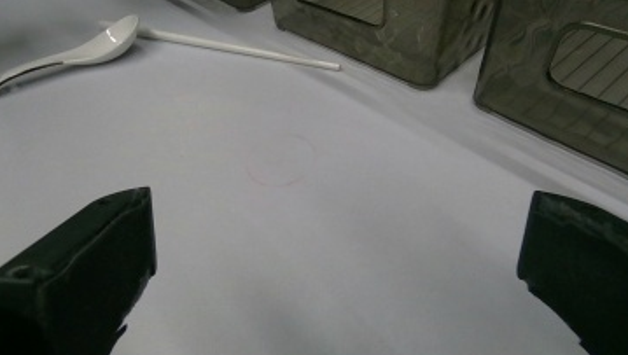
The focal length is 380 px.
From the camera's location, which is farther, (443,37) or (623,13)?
(443,37)

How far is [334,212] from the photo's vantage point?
0.599ft

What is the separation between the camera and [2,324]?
0.170ft

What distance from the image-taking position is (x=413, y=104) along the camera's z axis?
8.93 inches

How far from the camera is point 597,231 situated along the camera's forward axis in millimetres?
68

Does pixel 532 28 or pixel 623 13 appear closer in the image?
pixel 623 13

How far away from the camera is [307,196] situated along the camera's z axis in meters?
0.19

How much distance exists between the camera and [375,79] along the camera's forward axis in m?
0.25

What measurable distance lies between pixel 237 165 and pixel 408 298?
0.11m

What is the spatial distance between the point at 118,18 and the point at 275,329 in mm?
349

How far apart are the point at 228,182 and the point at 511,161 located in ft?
0.47

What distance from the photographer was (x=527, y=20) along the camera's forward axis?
171 mm

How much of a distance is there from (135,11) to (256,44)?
0.16 metres

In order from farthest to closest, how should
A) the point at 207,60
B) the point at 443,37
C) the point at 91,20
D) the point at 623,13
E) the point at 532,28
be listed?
the point at 91,20
the point at 207,60
the point at 443,37
the point at 532,28
the point at 623,13

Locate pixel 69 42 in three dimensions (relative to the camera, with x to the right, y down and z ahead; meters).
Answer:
(-0.226, -0.124, 0.337)

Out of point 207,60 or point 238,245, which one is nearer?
point 238,245

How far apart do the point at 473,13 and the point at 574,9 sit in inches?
2.81

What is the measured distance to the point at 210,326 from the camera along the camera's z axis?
0.15 meters

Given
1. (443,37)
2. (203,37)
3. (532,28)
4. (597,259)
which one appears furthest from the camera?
(203,37)

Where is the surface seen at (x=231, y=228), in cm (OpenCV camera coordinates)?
(-4.0, 2.4, 18.3)

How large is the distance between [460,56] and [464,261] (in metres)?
0.14

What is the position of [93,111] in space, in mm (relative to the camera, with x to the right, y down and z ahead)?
(-156, -47, 260)

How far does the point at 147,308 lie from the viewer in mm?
160
